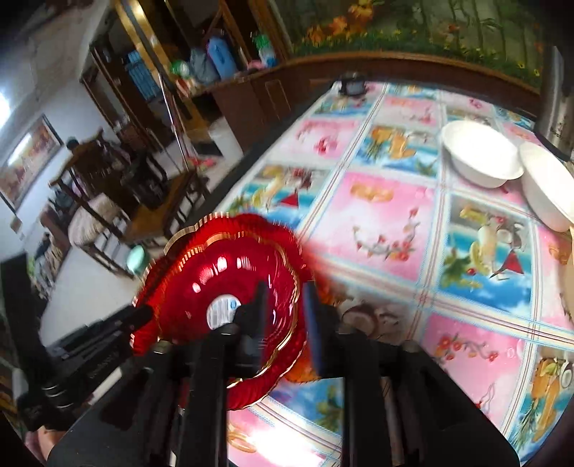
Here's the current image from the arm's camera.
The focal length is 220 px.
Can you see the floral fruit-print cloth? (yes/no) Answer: Yes.
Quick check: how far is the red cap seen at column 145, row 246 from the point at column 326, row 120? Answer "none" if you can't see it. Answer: none
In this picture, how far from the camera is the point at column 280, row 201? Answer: About 28.4 centimeters.
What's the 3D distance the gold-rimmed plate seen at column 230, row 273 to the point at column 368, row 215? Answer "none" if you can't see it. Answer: About 16.2 centimeters.
